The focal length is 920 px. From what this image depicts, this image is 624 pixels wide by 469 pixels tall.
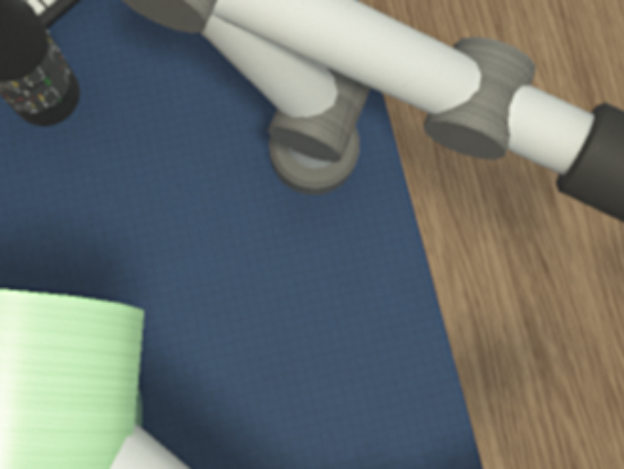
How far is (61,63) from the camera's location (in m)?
0.722

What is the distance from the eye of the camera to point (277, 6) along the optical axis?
516mm

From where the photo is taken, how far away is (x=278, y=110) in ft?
2.127

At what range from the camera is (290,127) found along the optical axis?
0.634 m

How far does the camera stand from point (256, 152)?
0.790 meters

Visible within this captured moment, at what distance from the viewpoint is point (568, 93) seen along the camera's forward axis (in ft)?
5.511

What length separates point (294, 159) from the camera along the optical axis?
75.4 centimetres

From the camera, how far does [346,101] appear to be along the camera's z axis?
2.105 ft

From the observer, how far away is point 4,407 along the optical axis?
284 millimetres
